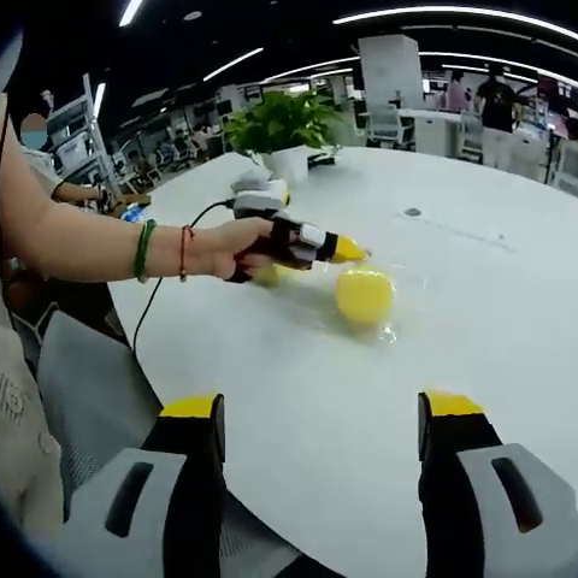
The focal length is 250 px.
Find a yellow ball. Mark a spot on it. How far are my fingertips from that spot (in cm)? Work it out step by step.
Where the fingertips would meet: pixel (342, 388), depth ≈ 12.8 cm
Yellow ball: pixel (364, 295), depth ≈ 31.2 cm
Forward = object depth − fingertip depth = 31.2 − 12.8 = 18.4 cm
Right of the fingertips ≈ 4.2 cm
Down from the fingertips ≈ -4.2 cm
Straight-line distance = √(forward² + right² + down²) = √(18.4² + 4.2² + (-4.2)²) = 19.3 cm
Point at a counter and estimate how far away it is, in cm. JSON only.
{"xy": [513, 313], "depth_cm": 29.8}
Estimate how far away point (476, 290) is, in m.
0.346
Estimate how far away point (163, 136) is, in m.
4.104
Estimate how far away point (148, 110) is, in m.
3.564
